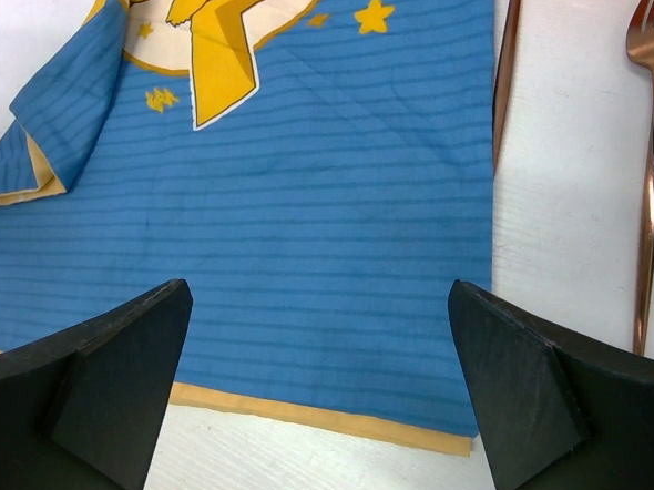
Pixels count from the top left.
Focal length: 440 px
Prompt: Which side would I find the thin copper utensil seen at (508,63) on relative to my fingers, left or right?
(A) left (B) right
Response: B

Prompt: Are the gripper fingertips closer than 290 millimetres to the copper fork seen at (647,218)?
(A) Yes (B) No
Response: A

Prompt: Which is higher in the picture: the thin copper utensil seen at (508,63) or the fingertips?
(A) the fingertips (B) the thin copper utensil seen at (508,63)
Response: B

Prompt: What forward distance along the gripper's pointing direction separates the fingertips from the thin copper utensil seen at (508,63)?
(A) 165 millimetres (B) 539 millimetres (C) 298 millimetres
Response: A

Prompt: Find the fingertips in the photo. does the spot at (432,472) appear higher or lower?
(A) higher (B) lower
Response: B

